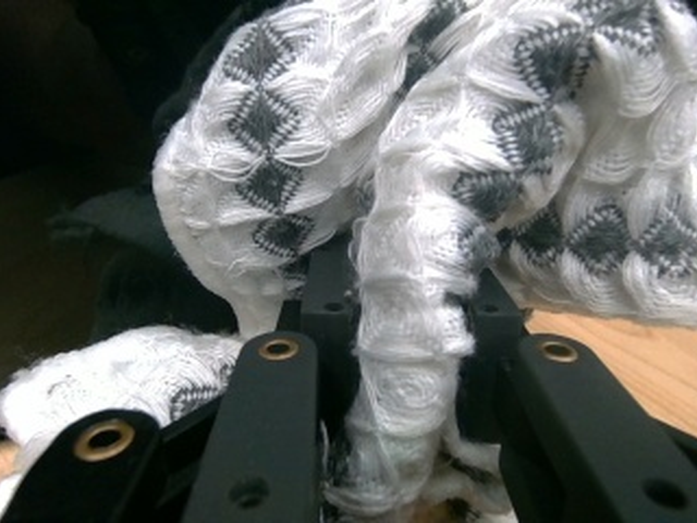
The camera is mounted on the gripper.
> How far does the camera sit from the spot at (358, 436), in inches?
Roughly 3.0 in.
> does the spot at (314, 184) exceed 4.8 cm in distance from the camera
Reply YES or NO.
YES
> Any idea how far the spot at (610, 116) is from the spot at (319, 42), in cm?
My estimate is 4.8 cm.
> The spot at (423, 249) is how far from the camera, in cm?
Its depth is about 7.2 cm.
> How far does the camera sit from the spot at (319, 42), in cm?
I'd estimate 7.8 cm.
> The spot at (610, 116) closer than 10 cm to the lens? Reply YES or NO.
YES
